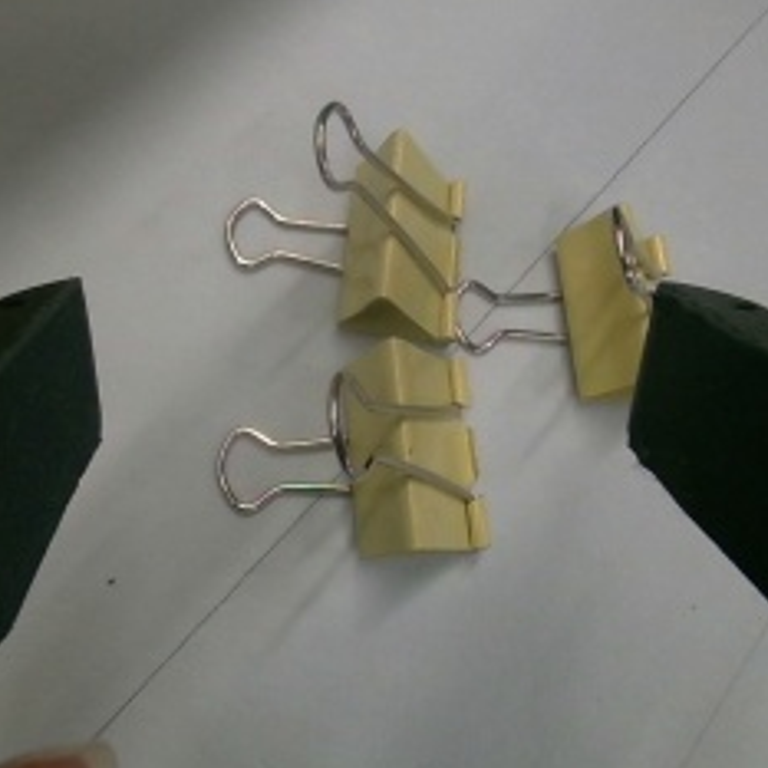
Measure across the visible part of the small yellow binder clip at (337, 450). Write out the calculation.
Real span ≈ 5.4 cm
Edges: (218, 459), (471, 442)
Span in the image = √((471 - 218)² + (459 - 442)²) = 254 px
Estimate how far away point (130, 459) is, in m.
0.148
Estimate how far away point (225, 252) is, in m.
0.166
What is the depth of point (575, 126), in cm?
19.1
